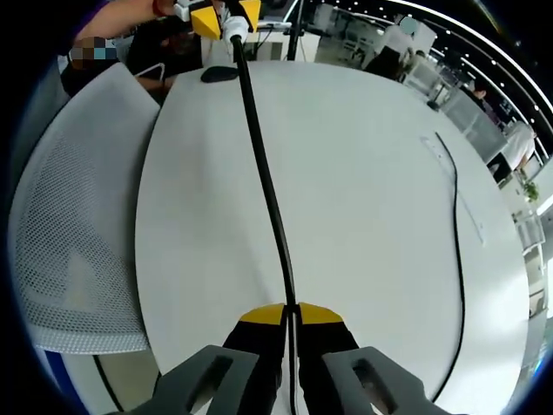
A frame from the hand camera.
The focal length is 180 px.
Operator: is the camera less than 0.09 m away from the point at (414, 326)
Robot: no
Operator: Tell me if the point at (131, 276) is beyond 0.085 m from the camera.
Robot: yes
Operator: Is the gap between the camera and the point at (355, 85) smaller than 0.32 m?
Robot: no
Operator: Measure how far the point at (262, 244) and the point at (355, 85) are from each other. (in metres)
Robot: Best guess: 0.55 m.
